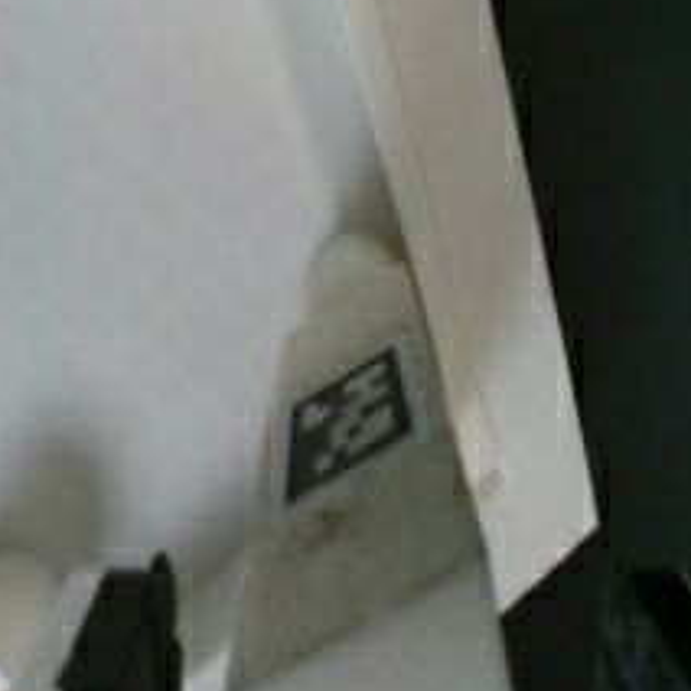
Prompt: how much further is pixel [334, 132] than pixel [268, 643] from the cam
I need it in centimeters.
Response: Around 7.0 centimetres

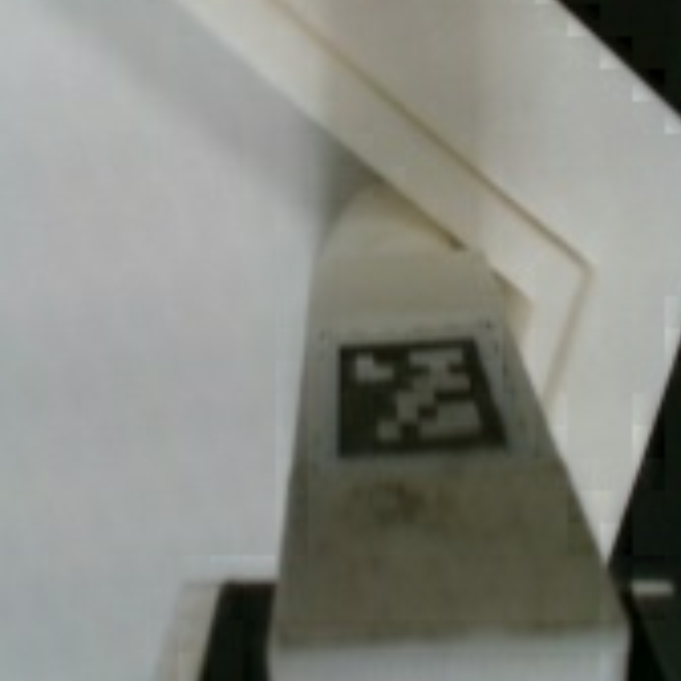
Prompt: how much further is pixel [87, 662] than pixel [557, 204] from the cam
I need it in centimeters.
Response: Around 4.2 centimetres

